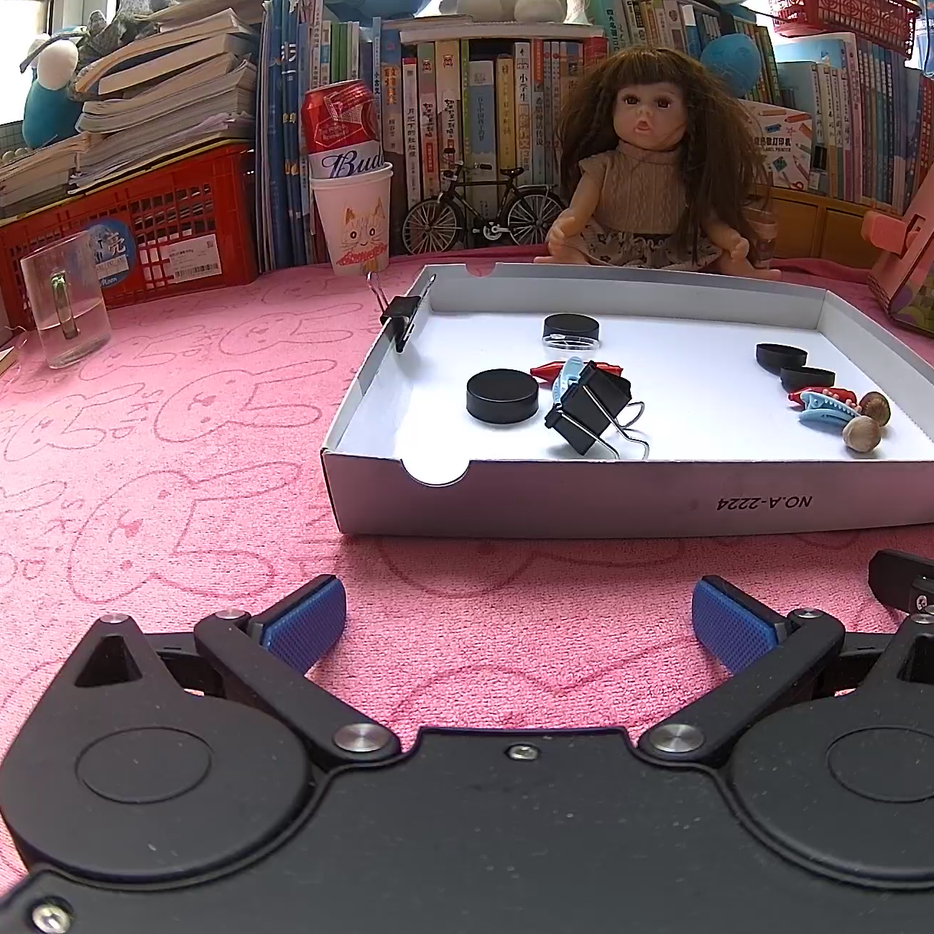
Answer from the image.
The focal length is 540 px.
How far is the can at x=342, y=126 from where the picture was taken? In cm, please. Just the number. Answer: 37.0
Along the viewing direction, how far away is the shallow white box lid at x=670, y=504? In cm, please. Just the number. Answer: 17.2
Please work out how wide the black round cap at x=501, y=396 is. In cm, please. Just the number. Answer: 3.2
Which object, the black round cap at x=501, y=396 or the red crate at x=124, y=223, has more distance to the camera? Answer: red crate
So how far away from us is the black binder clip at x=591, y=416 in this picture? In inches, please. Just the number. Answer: 8.3
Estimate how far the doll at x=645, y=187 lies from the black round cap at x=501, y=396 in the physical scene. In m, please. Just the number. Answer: 0.309
